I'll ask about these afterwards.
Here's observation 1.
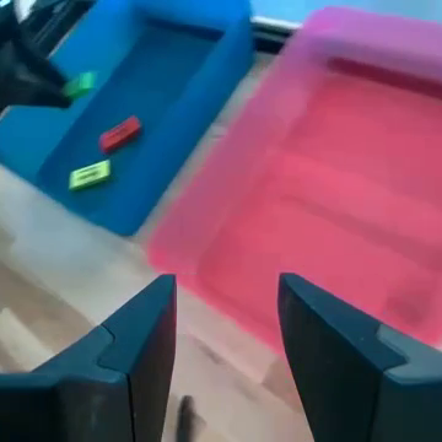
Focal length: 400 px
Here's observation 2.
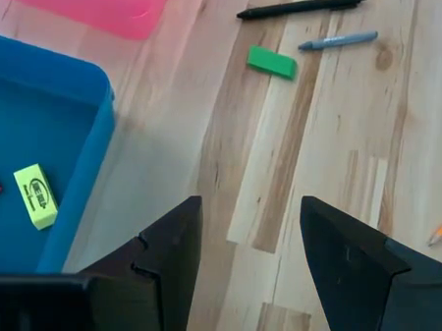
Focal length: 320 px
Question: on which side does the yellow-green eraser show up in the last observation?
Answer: Left

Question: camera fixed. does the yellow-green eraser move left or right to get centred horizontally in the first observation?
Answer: Right

